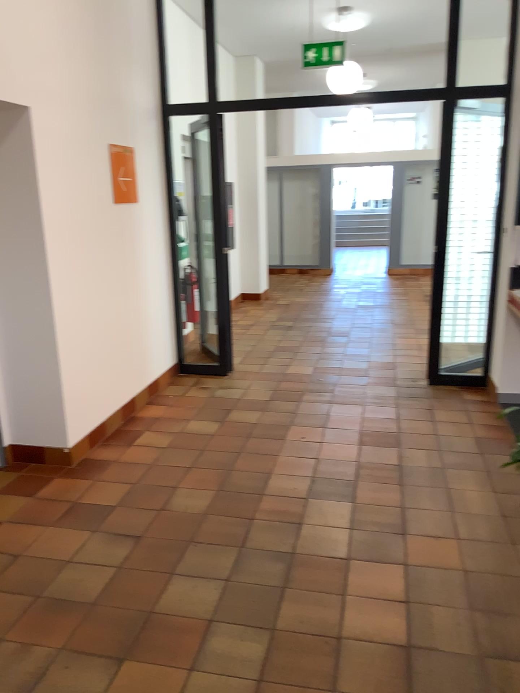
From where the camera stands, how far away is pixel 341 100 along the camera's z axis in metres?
4.67

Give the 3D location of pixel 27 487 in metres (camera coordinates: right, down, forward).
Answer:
(-1.33, 0.85, 3.31)

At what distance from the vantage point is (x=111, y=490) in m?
3.26

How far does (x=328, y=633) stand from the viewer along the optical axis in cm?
217

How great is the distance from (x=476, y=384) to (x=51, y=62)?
154 inches

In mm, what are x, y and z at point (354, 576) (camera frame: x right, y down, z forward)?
(414, 1027, 2482)

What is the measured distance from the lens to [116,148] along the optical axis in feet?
13.4

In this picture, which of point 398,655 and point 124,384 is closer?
point 398,655

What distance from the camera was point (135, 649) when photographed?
211cm

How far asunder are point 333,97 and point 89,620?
410cm

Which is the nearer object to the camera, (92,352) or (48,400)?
(48,400)

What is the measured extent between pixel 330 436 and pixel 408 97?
268 centimetres

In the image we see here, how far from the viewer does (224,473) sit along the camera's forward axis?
135 inches

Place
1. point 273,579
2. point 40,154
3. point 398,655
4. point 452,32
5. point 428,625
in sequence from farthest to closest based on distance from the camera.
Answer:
point 452,32 > point 40,154 > point 273,579 > point 428,625 > point 398,655

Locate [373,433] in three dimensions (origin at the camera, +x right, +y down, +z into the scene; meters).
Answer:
(0.79, 0.65, 3.94)

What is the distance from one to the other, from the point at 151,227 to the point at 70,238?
52.2 inches

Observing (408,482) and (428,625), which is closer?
(428,625)

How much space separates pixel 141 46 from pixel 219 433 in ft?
9.93

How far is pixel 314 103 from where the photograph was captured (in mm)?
4664

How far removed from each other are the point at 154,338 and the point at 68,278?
57.7 inches

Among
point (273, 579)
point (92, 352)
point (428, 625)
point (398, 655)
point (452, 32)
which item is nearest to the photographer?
point (398, 655)

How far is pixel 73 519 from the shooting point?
2.97 meters

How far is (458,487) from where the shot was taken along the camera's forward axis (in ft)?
10.5
